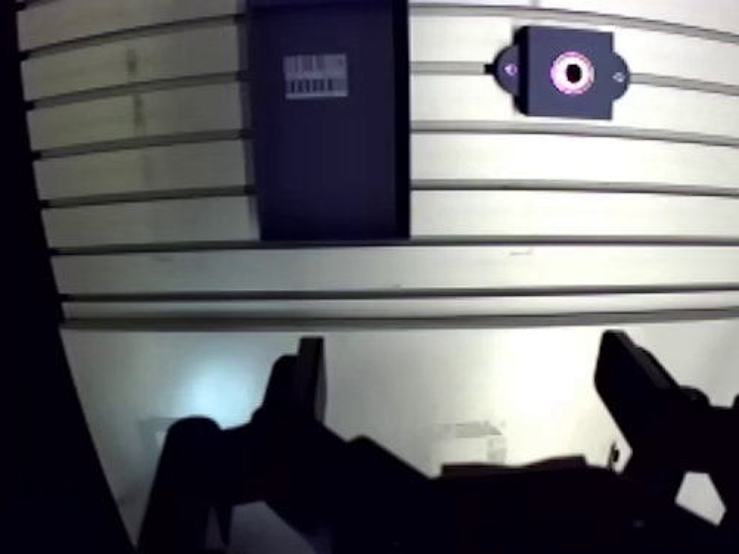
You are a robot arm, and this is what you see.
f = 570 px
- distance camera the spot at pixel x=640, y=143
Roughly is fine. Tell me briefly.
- 455 mm, roughly.
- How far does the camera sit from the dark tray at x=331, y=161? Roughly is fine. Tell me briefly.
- 463 mm from the camera.
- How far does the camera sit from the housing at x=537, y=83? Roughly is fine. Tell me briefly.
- Looks like 417 mm.
